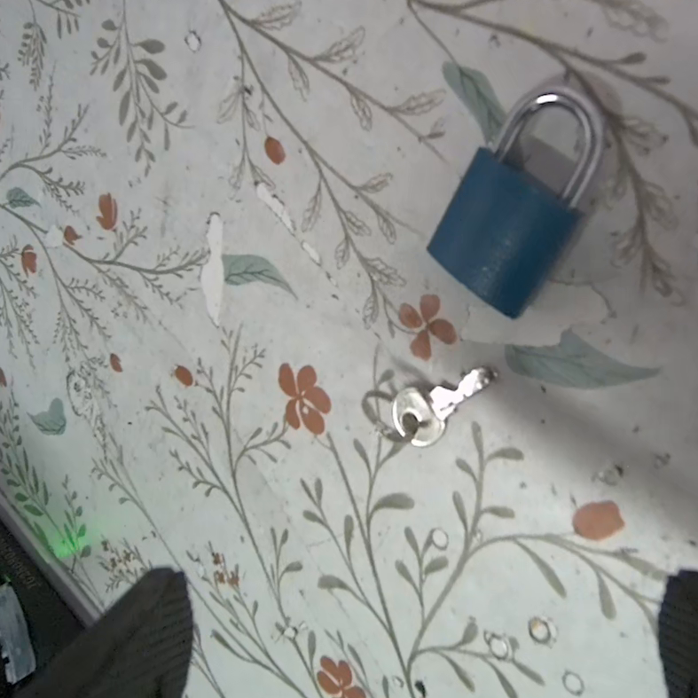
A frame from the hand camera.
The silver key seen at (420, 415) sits 5.7 inches from the camera.
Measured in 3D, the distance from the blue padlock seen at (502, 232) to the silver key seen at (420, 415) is 2.0 inches.
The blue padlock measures 0.9 inches across.
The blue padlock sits 4.7 inches from the camera.
